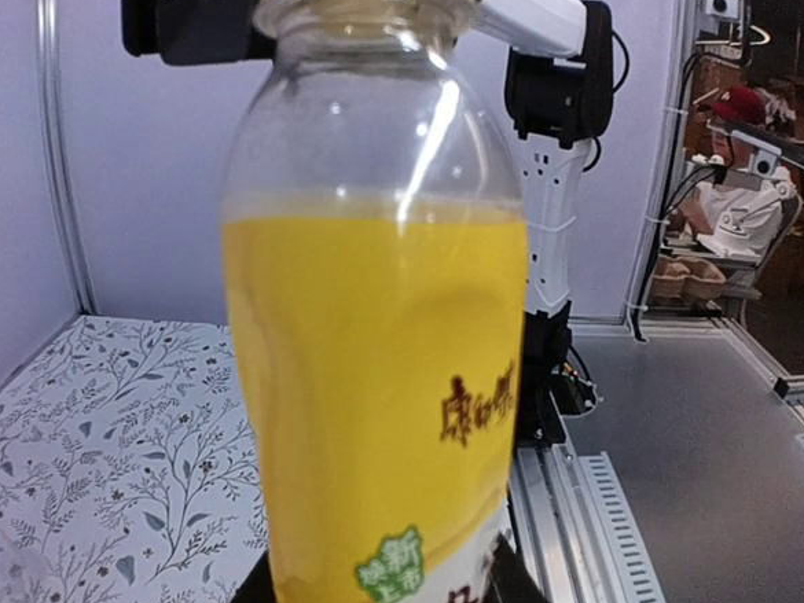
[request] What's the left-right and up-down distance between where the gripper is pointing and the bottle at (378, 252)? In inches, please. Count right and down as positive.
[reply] (0.0, -2.8)
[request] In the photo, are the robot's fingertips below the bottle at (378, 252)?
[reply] yes
